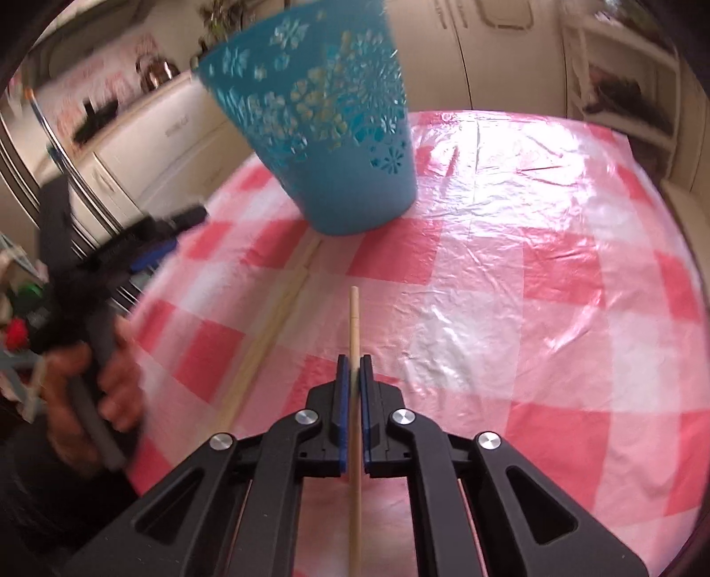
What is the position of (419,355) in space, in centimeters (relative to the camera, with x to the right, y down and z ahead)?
(3.2, 2.9, 13.2)

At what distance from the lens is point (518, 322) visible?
0.400 ft

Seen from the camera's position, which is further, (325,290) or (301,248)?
(301,248)

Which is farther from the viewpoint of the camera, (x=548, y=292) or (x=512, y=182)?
(x=512, y=182)

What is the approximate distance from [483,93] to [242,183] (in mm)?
910

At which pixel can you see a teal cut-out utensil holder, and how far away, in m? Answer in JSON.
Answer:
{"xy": [329, 133], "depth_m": 0.131}

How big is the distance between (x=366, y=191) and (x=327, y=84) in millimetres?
77

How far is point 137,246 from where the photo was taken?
127mm

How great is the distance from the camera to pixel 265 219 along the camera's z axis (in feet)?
0.846

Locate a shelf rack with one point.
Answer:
(621, 80)

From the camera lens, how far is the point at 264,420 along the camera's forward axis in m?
0.136

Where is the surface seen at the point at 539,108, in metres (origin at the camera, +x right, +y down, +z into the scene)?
(0.648, -0.665, 0.619)

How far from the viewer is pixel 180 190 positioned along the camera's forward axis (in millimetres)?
982

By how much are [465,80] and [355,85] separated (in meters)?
0.949

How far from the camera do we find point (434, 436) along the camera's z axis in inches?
2.60

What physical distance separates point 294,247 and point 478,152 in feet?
0.629

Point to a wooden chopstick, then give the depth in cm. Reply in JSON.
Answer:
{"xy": [354, 320], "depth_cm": 14.6}

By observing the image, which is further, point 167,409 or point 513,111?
point 513,111

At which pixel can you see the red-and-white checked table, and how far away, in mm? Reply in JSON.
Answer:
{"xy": [533, 275], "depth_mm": 132}

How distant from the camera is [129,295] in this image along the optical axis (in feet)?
1.692

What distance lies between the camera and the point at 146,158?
0.790 meters
